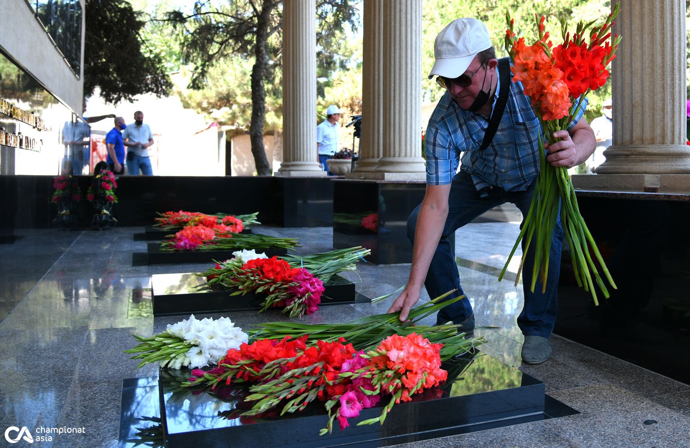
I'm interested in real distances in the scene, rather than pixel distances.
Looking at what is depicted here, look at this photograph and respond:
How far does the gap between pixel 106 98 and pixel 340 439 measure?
23.8 meters

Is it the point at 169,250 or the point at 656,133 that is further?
the point at 169,250

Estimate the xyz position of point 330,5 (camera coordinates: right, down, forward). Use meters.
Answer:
(-0.52, -8.12, 23.53)

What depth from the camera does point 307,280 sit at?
4785 mm

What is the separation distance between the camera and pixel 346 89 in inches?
1367

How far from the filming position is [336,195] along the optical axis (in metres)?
8.91

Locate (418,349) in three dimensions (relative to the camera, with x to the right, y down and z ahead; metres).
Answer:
(0.31, 0.53, 2.70)

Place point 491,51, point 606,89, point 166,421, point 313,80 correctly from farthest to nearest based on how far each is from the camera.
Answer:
point 606,89
point 313,80
point 491,51
point 166,421

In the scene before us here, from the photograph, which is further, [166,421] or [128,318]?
[128,318]

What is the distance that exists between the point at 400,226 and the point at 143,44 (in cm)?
1862

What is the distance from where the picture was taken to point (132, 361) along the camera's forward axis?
3.61m

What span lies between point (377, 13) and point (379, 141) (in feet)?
5.47

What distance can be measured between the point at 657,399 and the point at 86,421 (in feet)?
8.89

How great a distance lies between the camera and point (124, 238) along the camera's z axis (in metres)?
10.0

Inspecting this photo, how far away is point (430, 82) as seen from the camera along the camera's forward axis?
32125 millimetres

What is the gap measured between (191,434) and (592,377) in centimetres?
223

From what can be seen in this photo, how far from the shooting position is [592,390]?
324 cm

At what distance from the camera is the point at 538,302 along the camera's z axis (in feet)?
12.4

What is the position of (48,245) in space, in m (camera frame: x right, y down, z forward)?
(-3.36, 0.25, 7.20)

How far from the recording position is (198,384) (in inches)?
109

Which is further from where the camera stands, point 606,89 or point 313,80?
point 606,89

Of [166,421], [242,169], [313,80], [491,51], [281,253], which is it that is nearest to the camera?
[166,421]

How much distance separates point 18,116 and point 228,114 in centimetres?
3240
